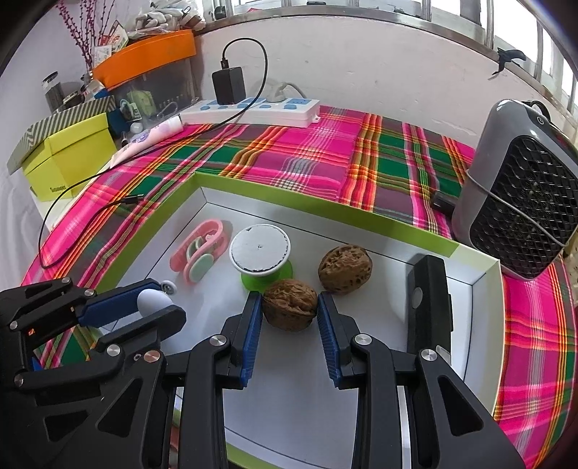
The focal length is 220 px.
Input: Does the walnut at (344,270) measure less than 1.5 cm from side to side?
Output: no
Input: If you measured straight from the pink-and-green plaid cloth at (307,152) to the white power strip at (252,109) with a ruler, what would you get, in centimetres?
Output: 13.3 cm
